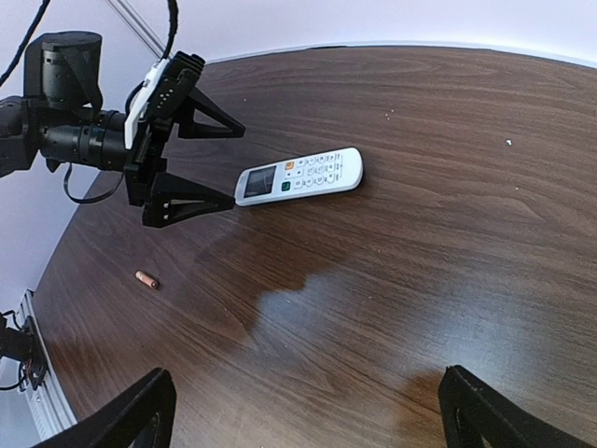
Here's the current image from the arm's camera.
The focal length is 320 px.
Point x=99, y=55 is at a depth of 0.206 metres.
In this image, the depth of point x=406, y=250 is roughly 0.256 metres.
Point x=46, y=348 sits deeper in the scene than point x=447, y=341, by 0.225 metres.
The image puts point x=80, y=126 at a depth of 0.230 metres.
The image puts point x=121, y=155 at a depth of 0.248 metres.
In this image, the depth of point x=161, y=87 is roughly 0.197 metres.
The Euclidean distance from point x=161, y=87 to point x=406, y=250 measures 0.230 metres.
